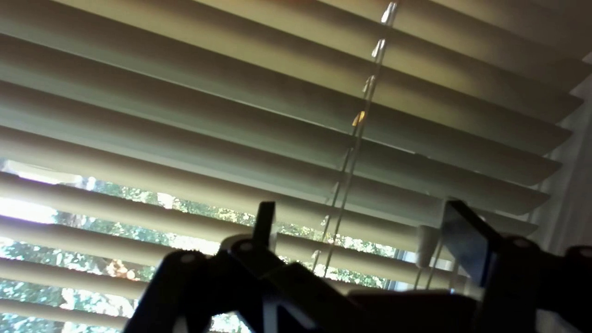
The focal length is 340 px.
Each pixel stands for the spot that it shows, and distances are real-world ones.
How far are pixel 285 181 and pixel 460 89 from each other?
113mm

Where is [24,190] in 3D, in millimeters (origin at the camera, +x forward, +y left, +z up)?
(160, 129, -10)

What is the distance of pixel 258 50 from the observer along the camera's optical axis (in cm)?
17.2

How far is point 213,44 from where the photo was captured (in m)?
0.168

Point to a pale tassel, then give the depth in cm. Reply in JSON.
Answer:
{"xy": [427, 245], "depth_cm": 20.4}

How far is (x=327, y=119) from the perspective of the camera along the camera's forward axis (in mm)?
182

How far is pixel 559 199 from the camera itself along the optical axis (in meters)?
0.206

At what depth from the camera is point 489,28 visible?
19.4 cm

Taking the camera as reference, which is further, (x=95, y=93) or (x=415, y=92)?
(x=415, y=92)

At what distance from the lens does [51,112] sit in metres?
0.158

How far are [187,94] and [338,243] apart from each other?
4.52 inches

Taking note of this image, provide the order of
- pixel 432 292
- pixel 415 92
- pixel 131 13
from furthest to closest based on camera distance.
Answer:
pixel 415 92 > pixel 131 13 > pixel 432 292

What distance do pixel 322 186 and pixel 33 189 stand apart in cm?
14.1

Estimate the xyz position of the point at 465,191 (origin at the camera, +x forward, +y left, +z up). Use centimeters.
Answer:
(20.1, -9.9, -1.3)

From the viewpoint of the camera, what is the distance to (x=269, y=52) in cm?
17.4

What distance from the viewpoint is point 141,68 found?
6.46 inches

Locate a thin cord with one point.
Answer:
[360,134]

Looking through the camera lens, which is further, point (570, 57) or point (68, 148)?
point (570, 57)

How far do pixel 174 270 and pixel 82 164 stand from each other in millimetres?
96
